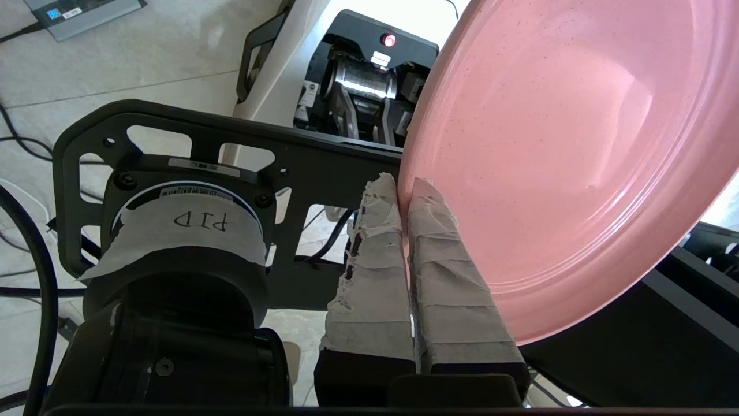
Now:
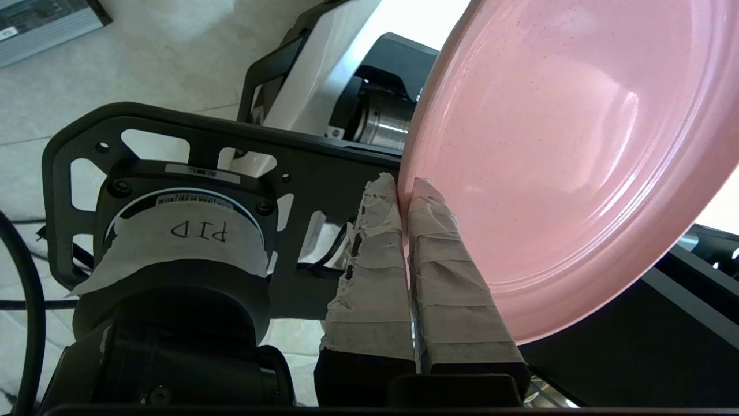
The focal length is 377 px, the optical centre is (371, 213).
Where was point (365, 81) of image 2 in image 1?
[332, 47]
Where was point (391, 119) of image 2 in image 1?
[355, 78]
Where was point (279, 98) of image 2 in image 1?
[269, 57]
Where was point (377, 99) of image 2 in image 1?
[344, 62]
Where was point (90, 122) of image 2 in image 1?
moved
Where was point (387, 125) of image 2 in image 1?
[351, 82]
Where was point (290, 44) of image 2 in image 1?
[276, 18]
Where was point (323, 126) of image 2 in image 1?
[300, 81]
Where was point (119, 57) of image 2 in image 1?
[150, 32]
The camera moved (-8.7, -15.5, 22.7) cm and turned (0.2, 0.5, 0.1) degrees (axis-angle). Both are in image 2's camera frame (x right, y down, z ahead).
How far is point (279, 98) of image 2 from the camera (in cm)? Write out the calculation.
Same point in image 1: (269, 57)
Lens distortion: small
Without the rotation = (269, 57) rotated by (-0.2, -0.5, -0.1) degrees = (265, 58)
Disparity in y = 58 - 98 = -40 px
Pixels from centre = 58 - 213 = -155 px
Depth = (focal length * move down - pixels from centre * move ahead) / disparity = (377 * (-15.5) - (-155) * 22.7) / (-40) = (-5843.5 - (-3518.5)) / (-40) = -2325 / (-40) = 58.1 cm
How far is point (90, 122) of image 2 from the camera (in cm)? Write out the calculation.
Same point in image 1: it moved, so can't triangulate
Depth by eye ≈ 19.8 cm
